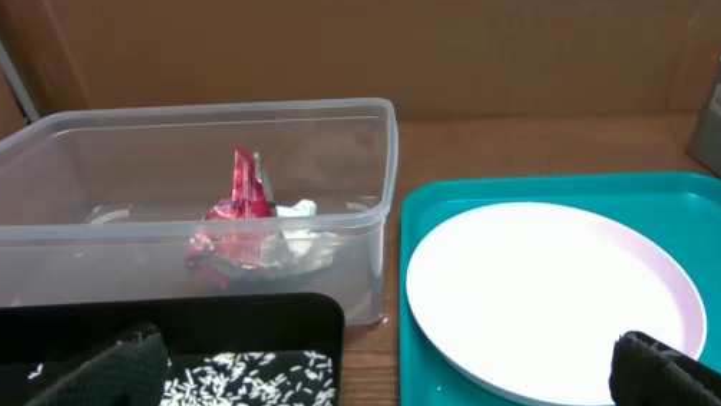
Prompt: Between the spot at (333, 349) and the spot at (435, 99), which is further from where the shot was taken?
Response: The spot at (435, 99), by depth.

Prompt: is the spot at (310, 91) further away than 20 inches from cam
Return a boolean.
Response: True

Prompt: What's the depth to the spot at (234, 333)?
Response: It's roughly 11.7 inches from the lens.

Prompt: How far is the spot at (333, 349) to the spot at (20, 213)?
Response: Looks like 11.6 inches.

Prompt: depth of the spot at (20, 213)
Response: Depth: 15.7 inches.

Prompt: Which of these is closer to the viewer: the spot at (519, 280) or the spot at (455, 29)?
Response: The spot at (519, 280) is in front.

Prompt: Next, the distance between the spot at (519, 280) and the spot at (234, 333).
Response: approx 7.8 inches

